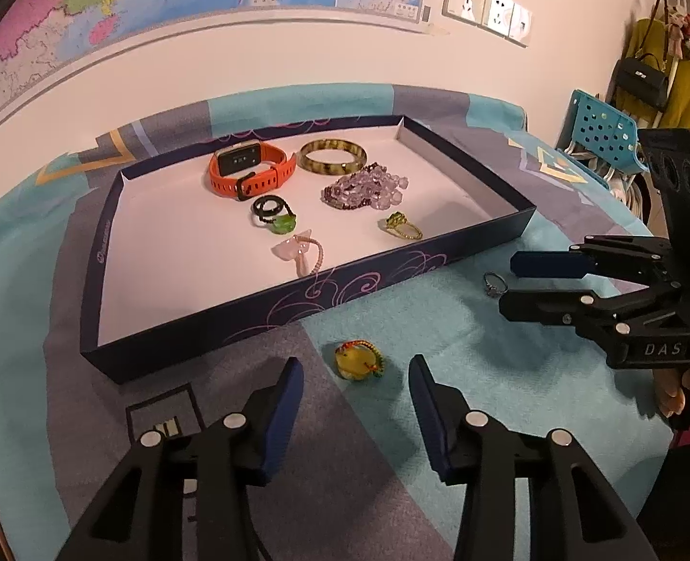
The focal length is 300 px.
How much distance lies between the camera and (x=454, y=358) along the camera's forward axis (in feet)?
0.46

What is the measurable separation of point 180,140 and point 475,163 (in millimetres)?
316

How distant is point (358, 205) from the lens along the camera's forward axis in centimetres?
20.9

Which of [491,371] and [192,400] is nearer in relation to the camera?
[192,400]

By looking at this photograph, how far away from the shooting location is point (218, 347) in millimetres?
130

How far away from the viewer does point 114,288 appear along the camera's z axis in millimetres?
145

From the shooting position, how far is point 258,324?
0.433ft

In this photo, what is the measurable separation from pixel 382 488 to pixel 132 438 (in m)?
0.11

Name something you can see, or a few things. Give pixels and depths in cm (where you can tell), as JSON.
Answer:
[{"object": "gold ring", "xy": [401, 225]}, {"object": "yellow pendant", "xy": [357, 360], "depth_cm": 12.7}, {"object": "blue perforated chair", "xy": [602, 128]}, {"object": "tortoiseshell bangle", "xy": [333, 156]}, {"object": "silver ring", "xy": [493, 284]}, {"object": "purple bead bracelet", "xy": [367, 187]}]

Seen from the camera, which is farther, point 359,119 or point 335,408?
point 359,119

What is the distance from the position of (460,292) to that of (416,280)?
28 millimetres

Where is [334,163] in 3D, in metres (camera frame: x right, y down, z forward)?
(-0.009, -0.098, 0.232)

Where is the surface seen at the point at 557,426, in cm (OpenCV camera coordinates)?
(11.3, 7.7, 11.2)

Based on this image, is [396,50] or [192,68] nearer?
[192,68]

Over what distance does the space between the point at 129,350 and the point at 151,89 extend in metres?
0.31

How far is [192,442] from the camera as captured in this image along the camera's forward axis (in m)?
0.07

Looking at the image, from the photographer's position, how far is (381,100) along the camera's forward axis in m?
0.36

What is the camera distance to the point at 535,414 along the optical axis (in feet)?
0.39
